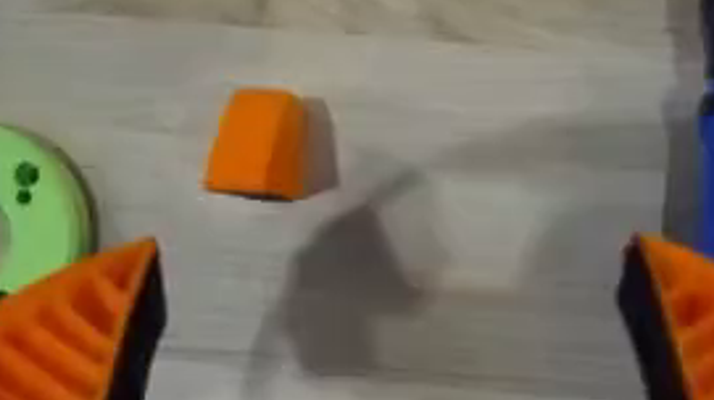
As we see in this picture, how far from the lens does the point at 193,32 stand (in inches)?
15.53

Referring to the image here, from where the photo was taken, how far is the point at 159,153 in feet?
1.292

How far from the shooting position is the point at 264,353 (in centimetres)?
38.8

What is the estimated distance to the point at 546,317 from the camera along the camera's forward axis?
0.381m

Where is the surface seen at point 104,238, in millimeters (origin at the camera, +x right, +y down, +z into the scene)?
(-103, 16, 394)

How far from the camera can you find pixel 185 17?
39.5 cm

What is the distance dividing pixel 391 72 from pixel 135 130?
4.19 inches

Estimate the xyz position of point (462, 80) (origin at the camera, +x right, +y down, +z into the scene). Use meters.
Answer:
(0.042, -0.048, 0.386)

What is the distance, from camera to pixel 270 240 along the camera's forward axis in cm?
39.0

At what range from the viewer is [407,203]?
0.386m

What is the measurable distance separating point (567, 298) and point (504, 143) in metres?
0.067

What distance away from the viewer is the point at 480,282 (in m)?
0.383

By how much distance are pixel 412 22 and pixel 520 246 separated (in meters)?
0.100

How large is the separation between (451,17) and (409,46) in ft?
0.067

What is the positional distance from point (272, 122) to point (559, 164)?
12.4 centimetres

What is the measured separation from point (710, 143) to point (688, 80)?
0.040 metres

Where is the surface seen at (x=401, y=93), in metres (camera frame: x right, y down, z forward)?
(0.018, -0.043, 0.388)

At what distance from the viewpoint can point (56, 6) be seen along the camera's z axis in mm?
399
